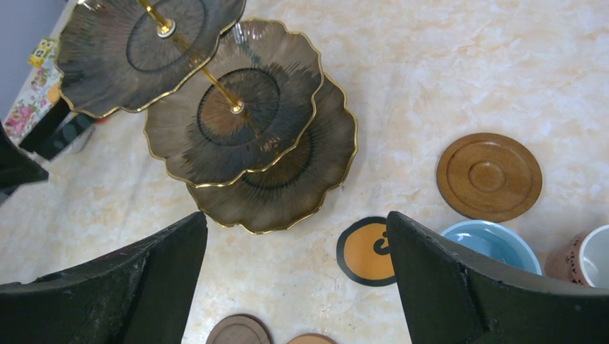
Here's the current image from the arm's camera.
Seen from the camera, the orange-brown mug seen at (578, 261) lies at a depth of 9.9 inches.
Relative to the gripper, the orange-brown mug seen at (578, 261) is on the right.
